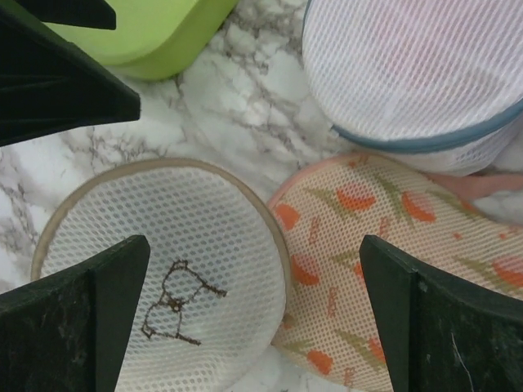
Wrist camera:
Give the straight-line distance between the orange flowered pouch @ <355, 196> and the tool tip. [cm] Round it. Answer in a sentence.
Answer: The separation between the fingertips and the orange flowered pouch @ <355, 196> measures 15 cm.
Exercise: find the lateral displacement from the fingertips to the laundry bag @ <430, 69>. [cm] Round it. Answer in a sentence.
Answer: Measured left/right from the fingertips, the laundry bag @ <430, 69> sits 11 cm right.
How far forward must the end effector still travel before its fingertips come level with the laundry bag @ <430, 69> (cm)? Round it. Answer in a sentence.
Answer: The axial distance from the jaws to the laundry bag @ <430, 69> is 11 cm.
